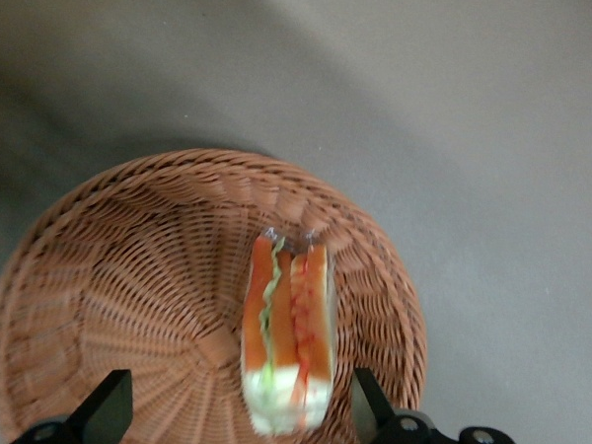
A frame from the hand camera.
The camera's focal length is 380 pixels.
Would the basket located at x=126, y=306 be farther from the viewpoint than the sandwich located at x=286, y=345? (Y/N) Y
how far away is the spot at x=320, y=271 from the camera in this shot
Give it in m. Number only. 0.236
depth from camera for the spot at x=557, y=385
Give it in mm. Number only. 321
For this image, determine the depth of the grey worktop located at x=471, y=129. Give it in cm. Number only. 28.9
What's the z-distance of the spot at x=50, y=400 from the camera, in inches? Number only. 10.6
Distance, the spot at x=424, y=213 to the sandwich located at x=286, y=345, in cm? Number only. 15.2
